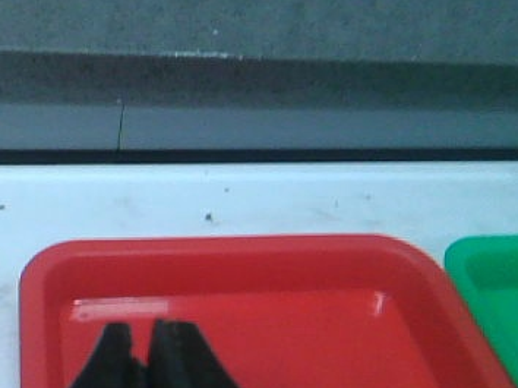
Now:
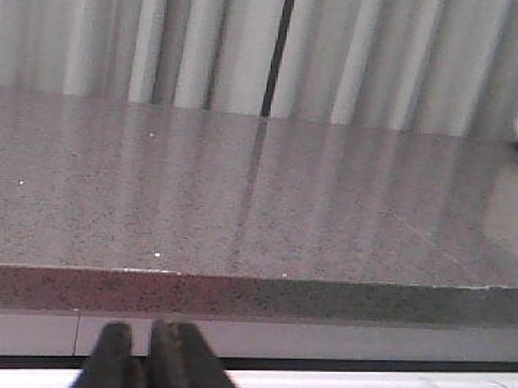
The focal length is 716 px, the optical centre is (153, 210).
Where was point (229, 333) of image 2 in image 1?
[297, 124]
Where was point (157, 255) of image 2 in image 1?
[214, 32]
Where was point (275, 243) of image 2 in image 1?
[358, 11]
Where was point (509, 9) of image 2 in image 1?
out of view
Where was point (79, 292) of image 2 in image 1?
[123, 80]
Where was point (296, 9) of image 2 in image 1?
out of view
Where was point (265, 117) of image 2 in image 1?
out of view
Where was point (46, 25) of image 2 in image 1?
out of view
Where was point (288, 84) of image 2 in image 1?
out of view
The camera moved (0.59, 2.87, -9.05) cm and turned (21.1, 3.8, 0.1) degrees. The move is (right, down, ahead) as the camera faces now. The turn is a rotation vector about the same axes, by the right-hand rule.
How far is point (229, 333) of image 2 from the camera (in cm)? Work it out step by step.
In image 1: (297, 124)
Lens distortion: small
With the camera's turn undone = (297, 124) rotated by (-21.1, -3.8, -0.1) degrees = (251, 391)
Disparity in y = 391 - 333 = 58 px
Pixels from centre = 391 - 210 = 181 px
Depth = (focal length * move down - pixels from centre * move ahead) / disparity = (716 * 2.87 - 181 * (-9.05)) / 58 = (2054.92 - (-1638.05)) / 58 = 3692.97 / 58 = 63.7 cm
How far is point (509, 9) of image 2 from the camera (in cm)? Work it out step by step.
In image 1: out of view, so can't triangulate
Depth by eye ~ 134.3 cm
